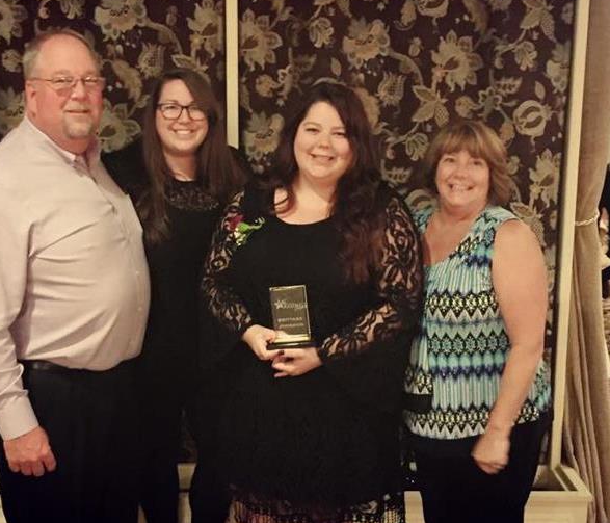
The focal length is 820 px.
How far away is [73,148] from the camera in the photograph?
1.82m

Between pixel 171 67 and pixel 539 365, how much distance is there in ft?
3.77

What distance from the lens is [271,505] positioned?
6.31 feet

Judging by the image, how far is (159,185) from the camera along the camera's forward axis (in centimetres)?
191

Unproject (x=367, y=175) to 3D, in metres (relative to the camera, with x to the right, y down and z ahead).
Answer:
(0.14, -0.20, 1.88)

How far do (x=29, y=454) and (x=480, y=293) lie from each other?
108 cm

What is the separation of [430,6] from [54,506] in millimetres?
1486

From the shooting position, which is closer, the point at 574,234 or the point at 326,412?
the point at 326,412

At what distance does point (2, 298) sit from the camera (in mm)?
1731

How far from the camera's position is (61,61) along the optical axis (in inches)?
71.2

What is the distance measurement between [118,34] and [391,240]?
828mm

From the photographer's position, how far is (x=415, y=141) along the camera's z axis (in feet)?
6.73

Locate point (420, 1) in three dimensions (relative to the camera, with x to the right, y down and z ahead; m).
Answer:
(0.28, -0.64, 2.00)

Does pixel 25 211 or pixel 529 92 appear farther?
pixel 529 92

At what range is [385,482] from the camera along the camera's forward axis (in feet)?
6.28

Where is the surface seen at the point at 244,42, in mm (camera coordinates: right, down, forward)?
(-150, -544, 2021)

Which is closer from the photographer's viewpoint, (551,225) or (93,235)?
(93,235)

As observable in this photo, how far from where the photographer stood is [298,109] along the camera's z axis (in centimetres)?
187

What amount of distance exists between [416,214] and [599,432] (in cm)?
103

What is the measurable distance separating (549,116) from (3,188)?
1319 millimetres

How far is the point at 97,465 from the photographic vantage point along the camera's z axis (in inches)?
75.2
